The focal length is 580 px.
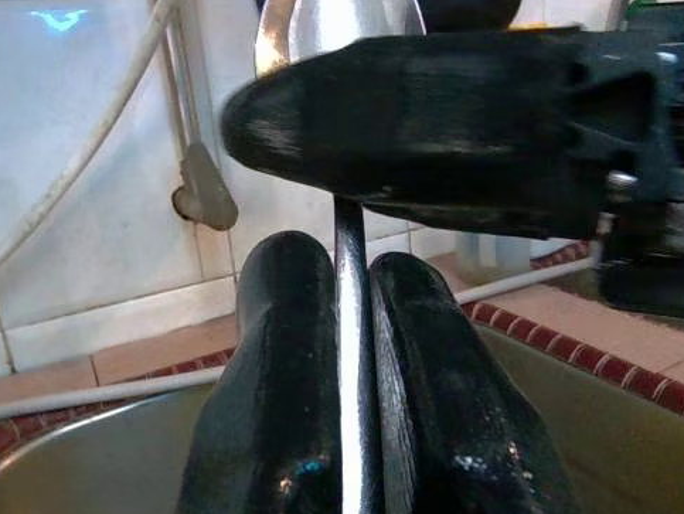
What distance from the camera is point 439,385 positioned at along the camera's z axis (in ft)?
0.216

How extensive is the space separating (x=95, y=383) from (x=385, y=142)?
15.07 inches

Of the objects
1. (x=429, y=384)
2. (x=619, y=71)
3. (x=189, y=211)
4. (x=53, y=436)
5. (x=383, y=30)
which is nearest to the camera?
(x=429, y=384)

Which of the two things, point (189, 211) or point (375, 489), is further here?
point (189, 211)

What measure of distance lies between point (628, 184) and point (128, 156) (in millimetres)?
412

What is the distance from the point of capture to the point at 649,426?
366mm

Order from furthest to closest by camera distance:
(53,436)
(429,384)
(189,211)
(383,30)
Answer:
(189,211) → (53,436) → (383,30) → (429,384)

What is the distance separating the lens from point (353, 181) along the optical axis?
0.103 meters

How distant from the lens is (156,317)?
474 millimetres

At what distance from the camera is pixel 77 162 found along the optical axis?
15.15 inches

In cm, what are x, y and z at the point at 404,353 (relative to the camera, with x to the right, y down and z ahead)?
(0.8, 1.2, 7.2)

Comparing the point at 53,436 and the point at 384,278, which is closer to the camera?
the point at 384,278

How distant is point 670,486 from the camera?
35.9 cm

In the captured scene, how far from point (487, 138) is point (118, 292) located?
422 mm

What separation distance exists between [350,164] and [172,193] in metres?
0.389

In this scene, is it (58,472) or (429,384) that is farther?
(58,472)

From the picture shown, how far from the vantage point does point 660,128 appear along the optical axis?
0.297ft

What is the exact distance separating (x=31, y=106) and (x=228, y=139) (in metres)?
0.364

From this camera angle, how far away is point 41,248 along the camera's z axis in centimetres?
41.9

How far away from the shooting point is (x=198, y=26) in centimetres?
44.3

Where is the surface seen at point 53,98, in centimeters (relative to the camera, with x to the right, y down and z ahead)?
(-21.4, -11.8, 40.4)

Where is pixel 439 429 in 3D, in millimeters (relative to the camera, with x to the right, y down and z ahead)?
(10, 18, 61)

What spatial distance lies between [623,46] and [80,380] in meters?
0.424
